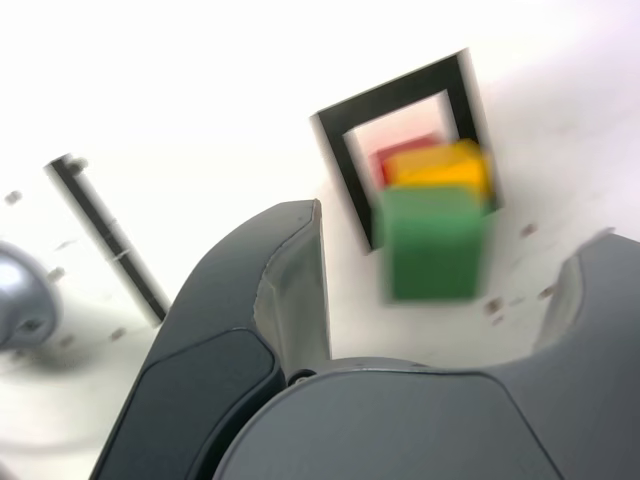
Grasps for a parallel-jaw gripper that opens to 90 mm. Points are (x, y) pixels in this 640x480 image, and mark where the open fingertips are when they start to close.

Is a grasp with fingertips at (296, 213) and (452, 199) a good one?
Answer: No

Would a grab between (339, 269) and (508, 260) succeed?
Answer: Yes

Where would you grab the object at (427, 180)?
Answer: [[356, 227], [489, 221]]

